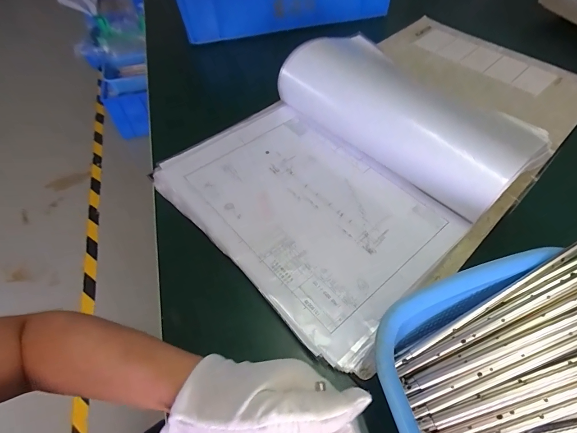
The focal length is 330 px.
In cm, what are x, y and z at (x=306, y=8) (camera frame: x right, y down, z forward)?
(3.4, -36.5, 58.4)

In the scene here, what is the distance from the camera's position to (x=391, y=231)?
1.134ft

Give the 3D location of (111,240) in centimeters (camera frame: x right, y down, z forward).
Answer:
(-68.8, 9.4, 132.9)

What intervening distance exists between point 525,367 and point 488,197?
0.498 ft

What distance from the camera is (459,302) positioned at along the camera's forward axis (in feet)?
0.849

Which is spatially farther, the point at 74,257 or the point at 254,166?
the point at 74,257

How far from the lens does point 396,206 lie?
36.3cm

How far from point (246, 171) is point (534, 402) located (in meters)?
0.339

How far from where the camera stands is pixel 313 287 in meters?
0.312

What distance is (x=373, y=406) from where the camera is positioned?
0.844 feet

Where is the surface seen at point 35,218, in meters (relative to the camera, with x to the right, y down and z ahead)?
(-0.847, 0.008, 1.163)

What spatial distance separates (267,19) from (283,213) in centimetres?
45.4

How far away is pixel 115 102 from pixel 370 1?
99.9 cm

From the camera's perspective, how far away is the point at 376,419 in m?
0.252

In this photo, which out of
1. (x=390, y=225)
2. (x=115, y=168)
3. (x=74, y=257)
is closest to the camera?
(x=390, y=225)

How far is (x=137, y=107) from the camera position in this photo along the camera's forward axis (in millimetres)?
1257

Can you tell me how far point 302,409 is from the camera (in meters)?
0.181

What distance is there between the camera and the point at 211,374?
0.217 meters

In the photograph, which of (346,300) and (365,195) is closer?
(346,300)

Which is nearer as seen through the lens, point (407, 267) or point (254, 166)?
point (407, 267)

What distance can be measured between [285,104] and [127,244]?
111.3 centimetres

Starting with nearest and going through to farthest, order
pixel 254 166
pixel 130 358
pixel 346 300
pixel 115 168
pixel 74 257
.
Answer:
pixel 130 358 < pixel 346 300 < pixel 254 166 < pixel 74 257 < pixel 115 168

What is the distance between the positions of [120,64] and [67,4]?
0.422m
